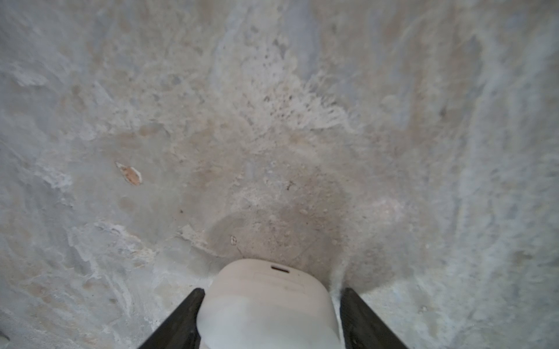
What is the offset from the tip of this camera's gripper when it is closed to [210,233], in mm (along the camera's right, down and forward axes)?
(-27, -30, 0)

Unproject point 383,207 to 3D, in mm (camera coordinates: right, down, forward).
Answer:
(46, 7, 78)

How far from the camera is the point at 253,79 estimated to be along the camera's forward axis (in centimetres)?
6.9

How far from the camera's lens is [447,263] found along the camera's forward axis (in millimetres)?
83

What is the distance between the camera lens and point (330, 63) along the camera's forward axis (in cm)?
6.4

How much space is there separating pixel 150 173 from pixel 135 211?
0.023 m

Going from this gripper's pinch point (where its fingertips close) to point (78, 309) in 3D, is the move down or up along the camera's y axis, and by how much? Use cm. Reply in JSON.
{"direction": "down", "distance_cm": 2.6}

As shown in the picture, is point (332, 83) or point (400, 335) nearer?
point (332, 83)

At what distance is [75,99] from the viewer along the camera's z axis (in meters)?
0.080

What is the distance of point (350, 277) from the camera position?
0.303 ft

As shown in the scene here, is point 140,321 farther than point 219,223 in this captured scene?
Yes

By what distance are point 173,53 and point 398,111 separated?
0.265ft

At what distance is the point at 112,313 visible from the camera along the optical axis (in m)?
0.129

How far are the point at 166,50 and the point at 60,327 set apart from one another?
0.199 metres

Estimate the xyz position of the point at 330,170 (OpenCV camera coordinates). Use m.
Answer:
(0.024, -0.007, 0.076)

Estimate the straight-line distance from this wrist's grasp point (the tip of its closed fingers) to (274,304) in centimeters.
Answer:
2.4

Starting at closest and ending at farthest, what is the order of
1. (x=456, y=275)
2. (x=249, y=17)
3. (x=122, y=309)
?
(x=249, y=17) < (x=456, y=275) < (x=122, y=309)

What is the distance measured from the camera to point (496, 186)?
2.76 inches

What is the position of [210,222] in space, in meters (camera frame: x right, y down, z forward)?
(-0.028, 0.015, 0.093)

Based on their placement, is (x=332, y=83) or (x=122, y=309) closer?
(x=332, y=83)

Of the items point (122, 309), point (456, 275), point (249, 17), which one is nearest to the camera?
point (249, 17)

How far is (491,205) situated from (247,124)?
9.5 centimetres

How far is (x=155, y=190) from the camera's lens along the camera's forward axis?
0.091 metres

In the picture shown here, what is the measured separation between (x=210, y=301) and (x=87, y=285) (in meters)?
0.101

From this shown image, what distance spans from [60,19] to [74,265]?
0.118 m

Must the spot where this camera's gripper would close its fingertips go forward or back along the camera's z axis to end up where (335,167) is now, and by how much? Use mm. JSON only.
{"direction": "back", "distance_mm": 19}

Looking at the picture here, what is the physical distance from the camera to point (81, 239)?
0.108m
